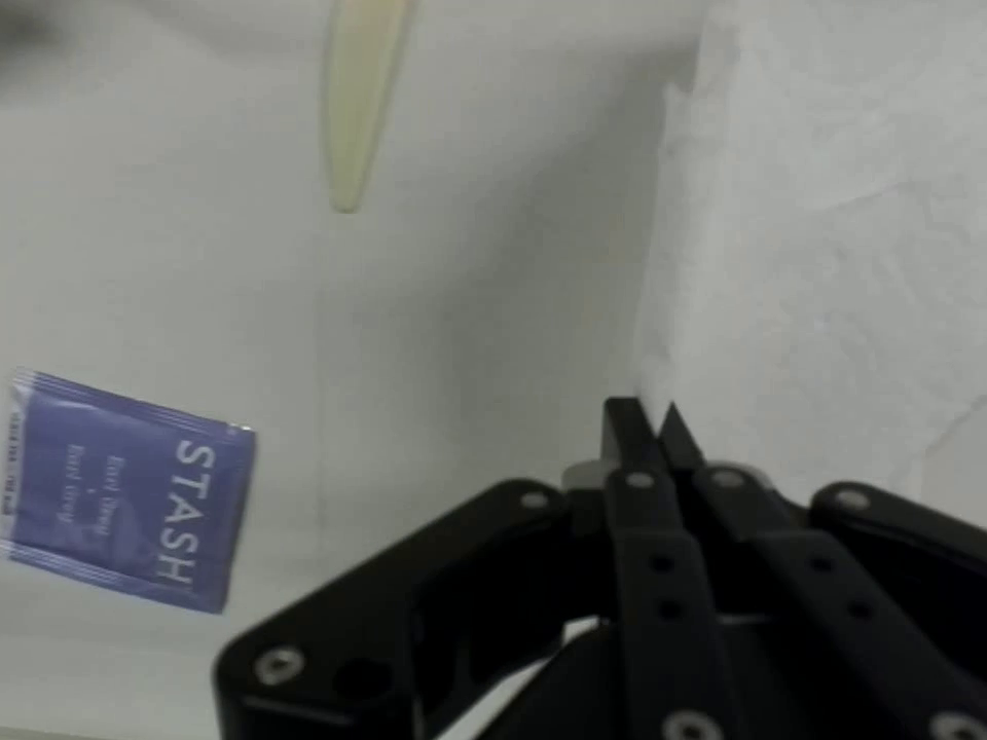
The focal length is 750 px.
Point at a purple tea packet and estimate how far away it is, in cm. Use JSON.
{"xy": [125, 469], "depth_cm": 24.0}
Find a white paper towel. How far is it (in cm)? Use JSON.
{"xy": [902, 132], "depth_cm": 18.7}
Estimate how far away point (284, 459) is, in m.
0.23
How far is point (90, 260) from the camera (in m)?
0.23
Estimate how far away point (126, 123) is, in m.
0.22
